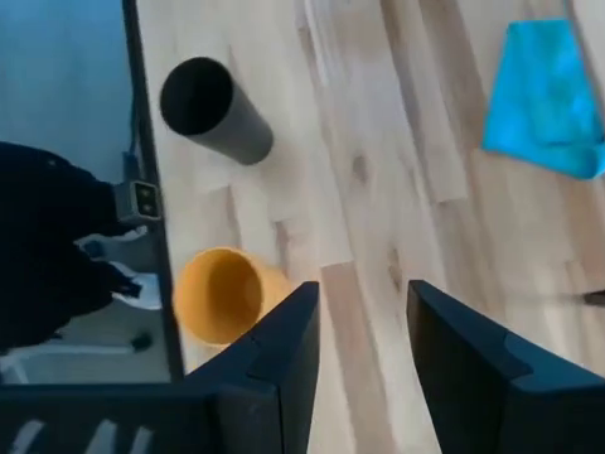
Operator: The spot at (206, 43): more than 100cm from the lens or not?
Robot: No.
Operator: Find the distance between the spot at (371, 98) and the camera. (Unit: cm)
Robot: 48.4
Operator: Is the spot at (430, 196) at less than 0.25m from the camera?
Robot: No.
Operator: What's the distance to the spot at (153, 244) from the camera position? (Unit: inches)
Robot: 21.8
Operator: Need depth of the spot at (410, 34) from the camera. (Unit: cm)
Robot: 48.2
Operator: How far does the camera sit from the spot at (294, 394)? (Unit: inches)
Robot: 2.7
